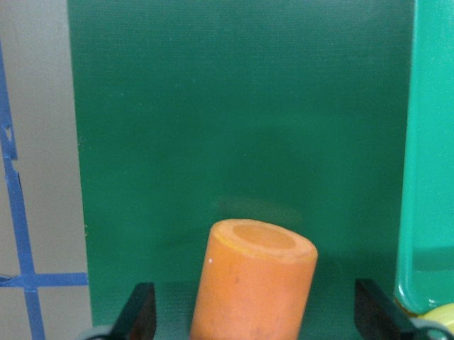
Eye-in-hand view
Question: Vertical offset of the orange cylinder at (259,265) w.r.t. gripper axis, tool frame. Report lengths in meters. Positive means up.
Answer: 0.024

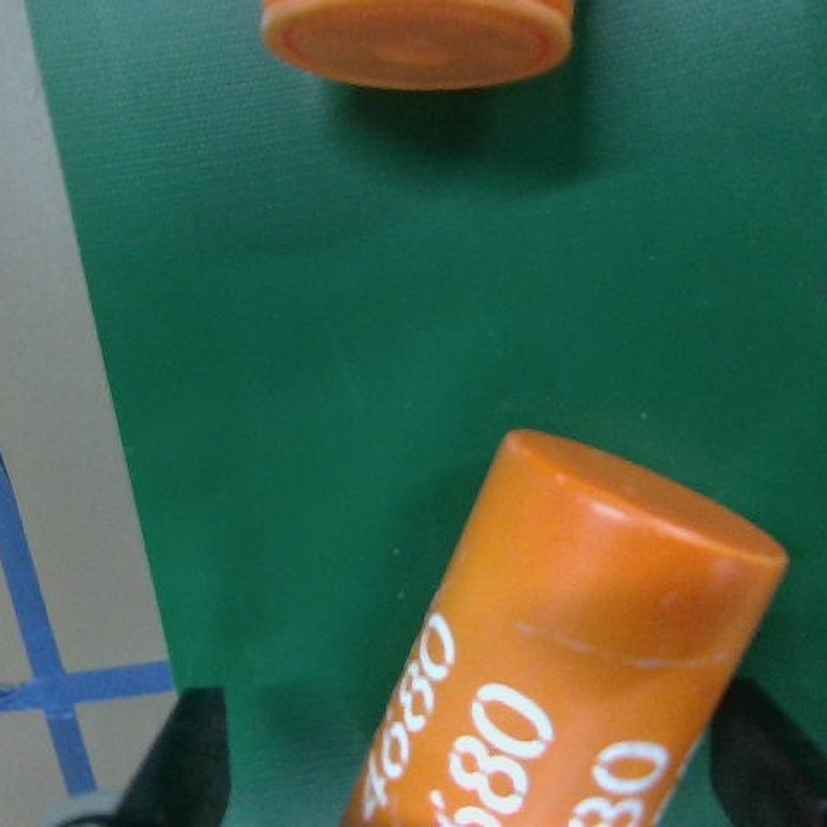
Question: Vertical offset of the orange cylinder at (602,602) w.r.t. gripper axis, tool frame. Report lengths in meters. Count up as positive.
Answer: 0.036

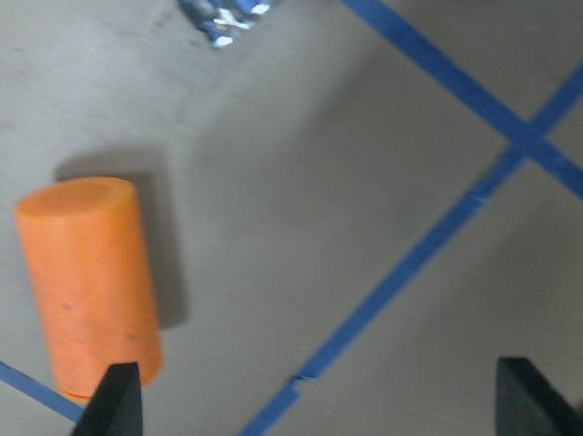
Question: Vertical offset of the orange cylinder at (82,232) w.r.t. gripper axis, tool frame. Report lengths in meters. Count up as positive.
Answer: 0.026

